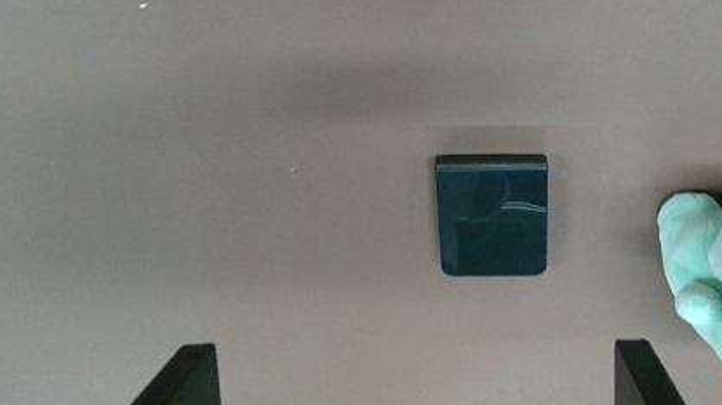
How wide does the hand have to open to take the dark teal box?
7.0 centimetres
